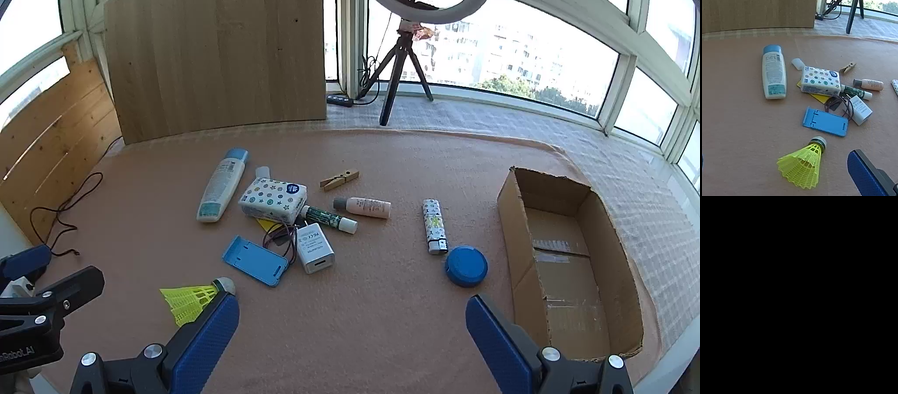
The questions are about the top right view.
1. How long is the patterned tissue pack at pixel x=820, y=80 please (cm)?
7.8 centimeters
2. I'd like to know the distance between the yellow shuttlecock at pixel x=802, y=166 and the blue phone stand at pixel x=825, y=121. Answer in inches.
4.2 inches
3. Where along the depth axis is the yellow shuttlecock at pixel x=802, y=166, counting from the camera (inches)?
8.3 inches
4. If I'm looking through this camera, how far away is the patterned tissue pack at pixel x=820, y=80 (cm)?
32.3 centimeters
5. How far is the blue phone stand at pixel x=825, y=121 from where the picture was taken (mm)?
294 millimeters
